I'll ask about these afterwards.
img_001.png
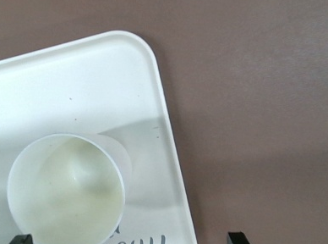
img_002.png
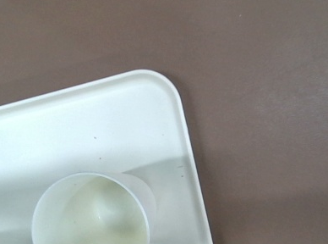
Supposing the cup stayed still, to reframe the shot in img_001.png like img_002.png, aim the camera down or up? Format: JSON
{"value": "up"}
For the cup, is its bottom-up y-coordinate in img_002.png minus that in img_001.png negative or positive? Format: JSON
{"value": "negative"}
